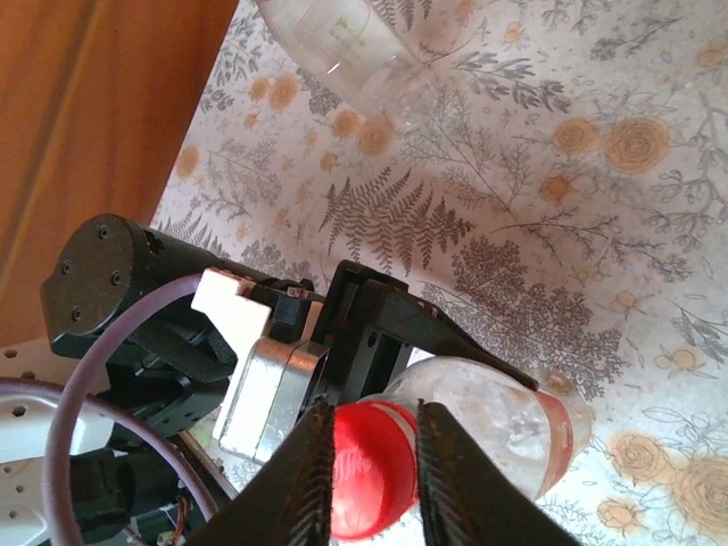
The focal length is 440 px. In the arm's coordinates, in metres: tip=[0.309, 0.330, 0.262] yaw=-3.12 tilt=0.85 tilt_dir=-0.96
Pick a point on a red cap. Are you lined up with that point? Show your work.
Red cap: at (375, 472)
Going straight down, the gripper lands at: (414, 417)
Gap right in the image ≈ -0.004 m
Gap up in the image ≈ -0.012 m
Image right, in the arm's axes = (cos(yaw), sin(yaw)) = (cos(-3.12), sin(-3.12)) = (-1.000, -0.022)
Image up, in the arm's axes = (-sin(yaw), cos(yaw)) = (0.022, -1.000)
Move = gap right × image right + gap up × image up = -0.004 × (-1.000, -0.022) + (-0.012) × (0.022, -1.000) = (0.004, 0.012) m
Target = tip + move = (0.309, 0.330) + (0.004, 0.012) = (0.313, 0.342) m
Distance to move = √(0.004² + 0.012²) = 0.013 m
Lined up (within 0.02 m)? 0.013 < 0.02, so yes
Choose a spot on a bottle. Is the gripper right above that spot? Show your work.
Bottle: at (337, 40)
Going straight down, the gripper lands at: (414, 417)
Gap right in the image ≈ -0.096 m
Gap up in the image ≈ 0.223 m
Image right, in the arm's axes = (cos(yaw), sin(yaw)) = (cos(-3.12), sin(-3.12)) = (-1.000, -0.022)
Image up, in the arm's axes = (-sin(yaw), cos(yaw)) = (0.022, -1.000)
Move = gap right × image right + gap up × image up = -0.096 × (-1.000, -0.022) + 0.223 × (0.022, -1.000) = (0.101, -0.221) m
Target = tip + move = (0.309, 0.330) + (0.101, -0.221) = (0.410, 0.109) m
Distance to move = √(0.101² + (-0.221)²) = 0.243 m
Lined up (within 0.02 m)? 0.243 ≥ 0.02, so no
